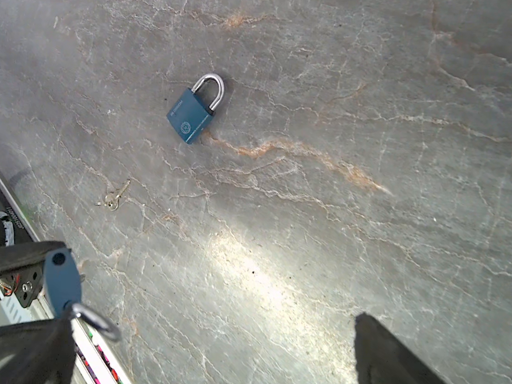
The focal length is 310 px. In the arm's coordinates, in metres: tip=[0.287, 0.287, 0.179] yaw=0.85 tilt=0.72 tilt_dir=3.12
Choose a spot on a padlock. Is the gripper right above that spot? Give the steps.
Padlock: pixel (188, 116)
Going straight down, the gripper lands at: (317, 238)
Offset right in the image ≈ -0.111 m
Offset up in the image ≈ 0.099 m
Image right, in the arm's axes = (cos(yaw), sin(yaw)) = (cos(0.85), sin(0.85)) = (0.660, 0.751)
Image up, in the arm's axes = (-sin(yaw), cos(yaw)) = (-0.751, 0.660)
Move = offset right × image right + offset up × image up = -0.111 × (0.660, 0.751) + 0.099 × (-0.751, 0.660) = (-0.148, -0.018) m
Goal = tip + move = (0.287, 0.287) + (-0.148, -0.018) = (0.139, 0.269) m
Length of the move = √((-0.148)² + (-0.018)²) = 0.149 m
Lined up (within 0.02 m)? 0.149 ≥ 0.02, so no
